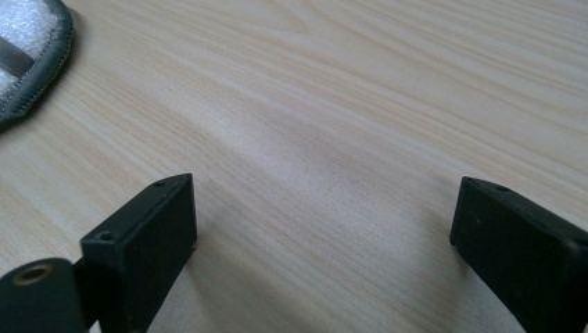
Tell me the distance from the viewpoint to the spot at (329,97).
About 13.0 centimeters
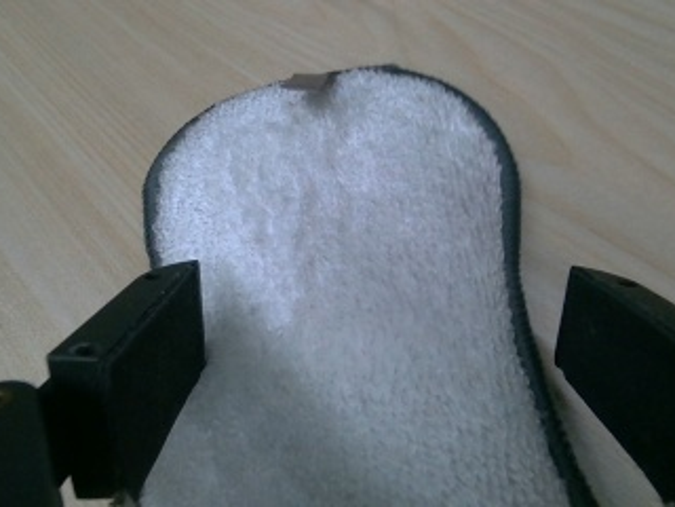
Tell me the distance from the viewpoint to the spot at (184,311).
About 8.4 centimeters
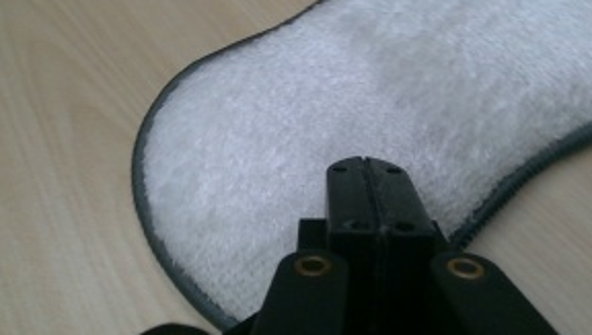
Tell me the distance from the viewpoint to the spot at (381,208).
About 8.2 centimeters
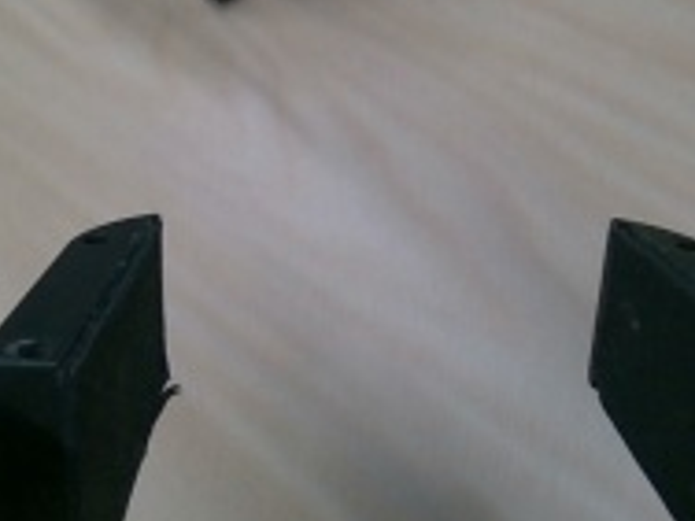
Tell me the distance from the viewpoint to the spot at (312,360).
About 15.9 centimeters
